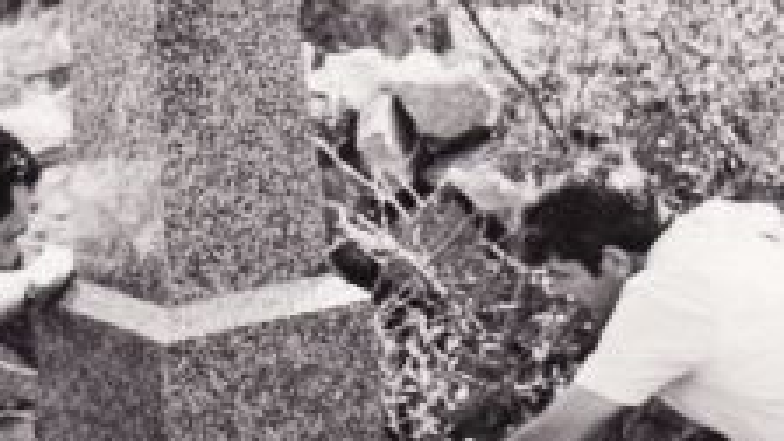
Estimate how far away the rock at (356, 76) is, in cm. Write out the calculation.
Edge pixels: (307, 80), (386, 80)
Real size ≈ 21.7 cm
Size in pixels = 386 − 307 = 79 px
Focal length ≈ 2300 px
Depth = focal length × real size ÷ size in pixels = 2300 × 21.7 ÷ 79 = 631.8 cm
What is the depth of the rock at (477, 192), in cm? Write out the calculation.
Edge pixels: (432, 170), (521, 221)
Real size ≈ 25.6 cm
Size in pixels = √((521 − 432)² + (221 − 170)²) = 103 px
Depth = focal length × real size ÷ size in pixels = 2300 × 25.6 ÷ 103 = 571.7 cm
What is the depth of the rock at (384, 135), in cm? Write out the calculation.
Edge pixels: (369, 96), (395, 192)
Real size ≈ 26.0 cm
Size in pixels = √((395 − 369)² + (192 − 96)²) = 99 px
Depth = focal length × real size ÷ size in pixels = 2300 × 26.0 ÷ 99 = 604.0 cm
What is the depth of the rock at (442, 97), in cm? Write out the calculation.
Edge pixels: (388, 90), (499, 91)
Real size ≈ 29.1 cm
Size in pixels = √((499 − 388)² + (91 − 90)²) = 111 px
Depth = focal length × real size ÷ size in pixels = 2300 × 29.1 ÷ 111 = 603.0 cm
